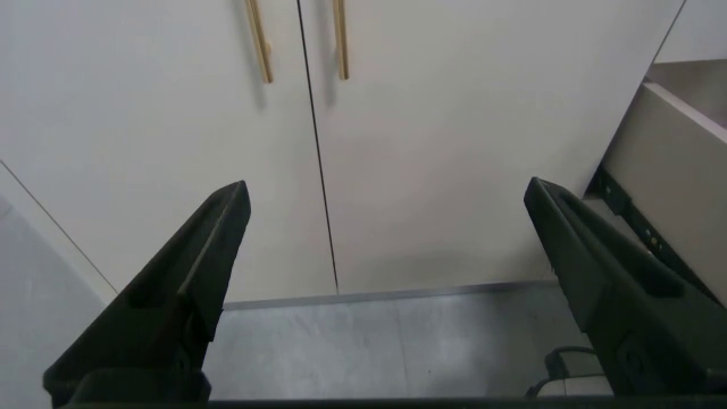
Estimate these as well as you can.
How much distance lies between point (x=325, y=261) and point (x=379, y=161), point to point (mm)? I'd say 227 millimetres.
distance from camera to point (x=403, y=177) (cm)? I'd estimate 52.5 centimetres.
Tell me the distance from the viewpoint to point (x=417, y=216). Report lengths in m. Estimated at 0.585 metres.
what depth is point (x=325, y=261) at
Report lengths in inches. Point (x=325, y=261) sits about 25.3 inches away.
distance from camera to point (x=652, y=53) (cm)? 42.9 centimetres or so.
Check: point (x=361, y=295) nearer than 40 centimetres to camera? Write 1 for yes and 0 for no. 0
